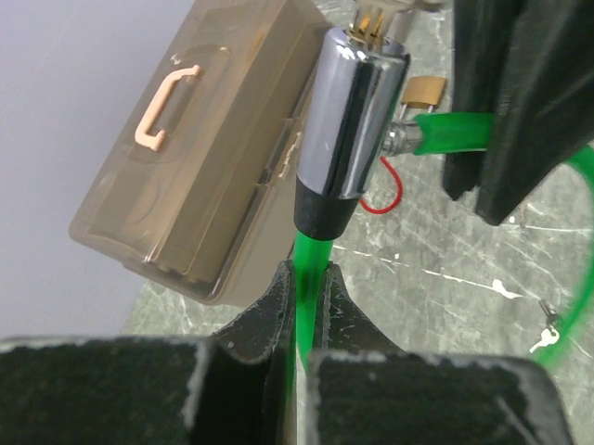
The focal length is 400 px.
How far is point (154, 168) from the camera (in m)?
0.473
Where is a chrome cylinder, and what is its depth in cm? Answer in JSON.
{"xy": [361, 69], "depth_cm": 9.2}
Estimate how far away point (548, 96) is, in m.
0.114
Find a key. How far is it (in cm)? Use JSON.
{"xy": [550, 336], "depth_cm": 39.9}
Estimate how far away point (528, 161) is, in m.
0.125
